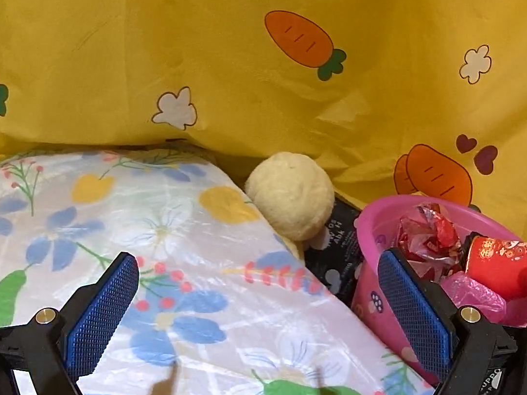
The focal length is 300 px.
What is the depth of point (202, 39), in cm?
37.2
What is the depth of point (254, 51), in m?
0.454
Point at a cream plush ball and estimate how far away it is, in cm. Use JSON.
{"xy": [292, 193], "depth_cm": 41.7}
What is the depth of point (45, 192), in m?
0.322
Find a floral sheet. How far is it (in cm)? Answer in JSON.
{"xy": [214, 377], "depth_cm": 17.9}
